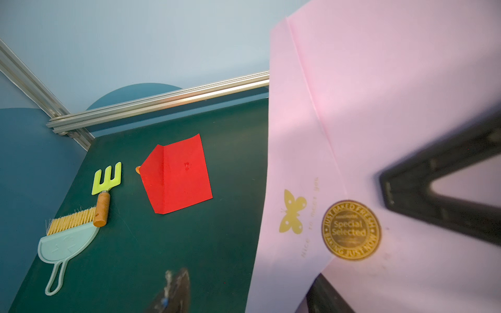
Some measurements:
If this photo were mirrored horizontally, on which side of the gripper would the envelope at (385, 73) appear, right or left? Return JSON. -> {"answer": "left"}
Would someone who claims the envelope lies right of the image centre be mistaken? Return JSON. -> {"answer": "no"}
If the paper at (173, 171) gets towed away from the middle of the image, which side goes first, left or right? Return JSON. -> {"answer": "left"}
